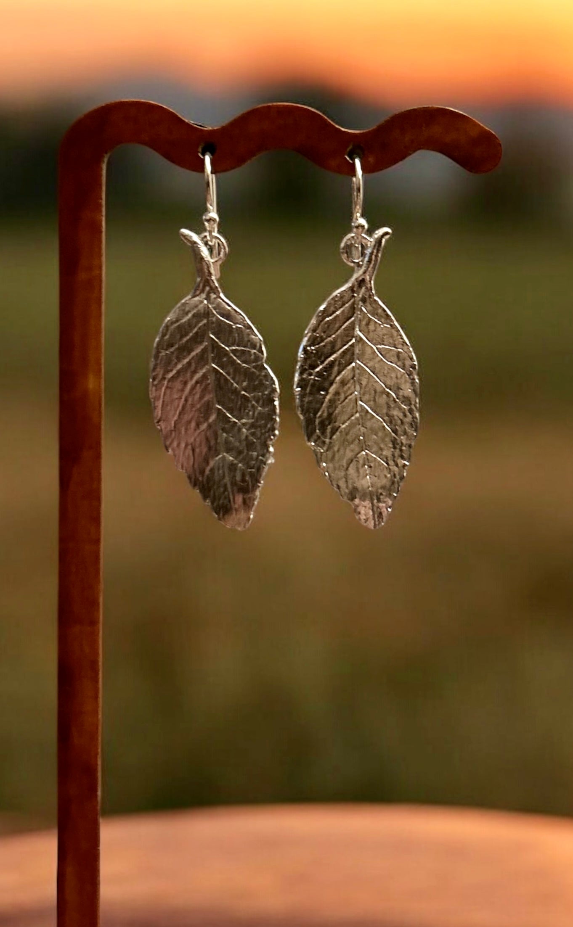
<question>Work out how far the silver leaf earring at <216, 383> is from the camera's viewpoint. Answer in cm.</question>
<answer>roughly 20.7cm</answer>
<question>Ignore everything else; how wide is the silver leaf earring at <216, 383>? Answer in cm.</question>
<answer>roughly 1.5cm</answer>
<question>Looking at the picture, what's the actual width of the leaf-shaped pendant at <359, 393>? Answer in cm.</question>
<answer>roughly 1.5cm</answer>
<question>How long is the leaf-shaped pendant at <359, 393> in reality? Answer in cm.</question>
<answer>roughly 3.5cm</answer>
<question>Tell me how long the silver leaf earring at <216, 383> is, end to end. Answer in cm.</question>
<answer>roughly 4.5cm</answer>
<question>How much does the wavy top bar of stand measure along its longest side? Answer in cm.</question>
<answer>roughly 5.2cm</answer>
